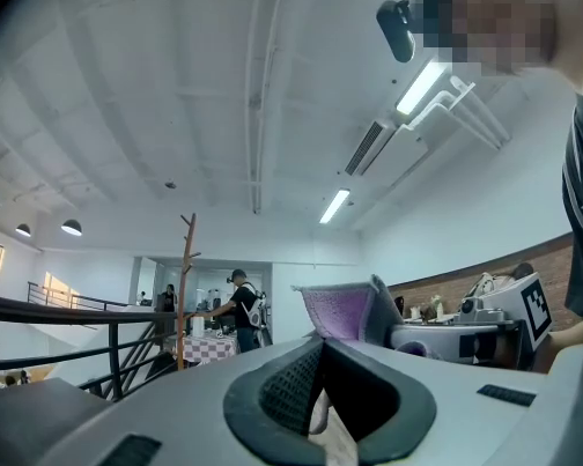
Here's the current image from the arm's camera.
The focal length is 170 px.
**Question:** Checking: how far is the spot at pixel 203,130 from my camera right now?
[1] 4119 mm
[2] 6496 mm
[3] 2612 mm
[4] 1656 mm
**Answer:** [3]

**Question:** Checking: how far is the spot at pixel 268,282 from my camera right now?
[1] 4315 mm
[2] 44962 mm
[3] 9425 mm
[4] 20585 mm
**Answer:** [1]

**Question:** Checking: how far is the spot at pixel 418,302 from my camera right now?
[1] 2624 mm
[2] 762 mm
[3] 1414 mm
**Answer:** [1]

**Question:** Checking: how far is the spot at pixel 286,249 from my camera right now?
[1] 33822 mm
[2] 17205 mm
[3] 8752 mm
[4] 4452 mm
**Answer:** [4]

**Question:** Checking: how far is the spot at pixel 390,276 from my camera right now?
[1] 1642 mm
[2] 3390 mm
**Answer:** [2]

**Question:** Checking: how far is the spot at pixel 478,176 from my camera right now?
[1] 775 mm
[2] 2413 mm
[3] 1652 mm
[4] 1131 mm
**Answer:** [3]

